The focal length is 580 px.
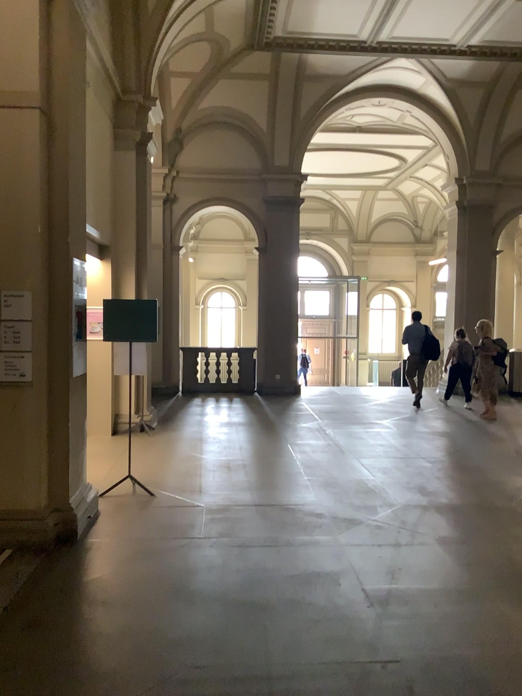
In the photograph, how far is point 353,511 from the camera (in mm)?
4824

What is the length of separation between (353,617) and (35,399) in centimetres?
260

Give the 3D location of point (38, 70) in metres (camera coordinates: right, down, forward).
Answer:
(-1.57, -1.91, 4.09)

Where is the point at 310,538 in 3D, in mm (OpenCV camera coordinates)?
(371, 1469, 4289)

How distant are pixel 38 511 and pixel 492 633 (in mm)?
3113

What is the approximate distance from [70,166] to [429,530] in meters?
3.87

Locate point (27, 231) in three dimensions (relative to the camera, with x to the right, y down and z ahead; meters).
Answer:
(-1.65, -0.77, 4.09)

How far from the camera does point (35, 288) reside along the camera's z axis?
4.14 meters

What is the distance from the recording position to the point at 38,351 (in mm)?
4180

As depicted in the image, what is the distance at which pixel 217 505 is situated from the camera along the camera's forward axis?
16.1 feet

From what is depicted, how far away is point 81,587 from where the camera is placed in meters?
3.47

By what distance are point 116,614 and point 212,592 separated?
0.57 metres

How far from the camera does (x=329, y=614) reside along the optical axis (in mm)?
3215

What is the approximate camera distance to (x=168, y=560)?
12.7 feet

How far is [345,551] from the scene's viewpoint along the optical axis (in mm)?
4059

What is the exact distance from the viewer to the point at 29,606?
3.22m
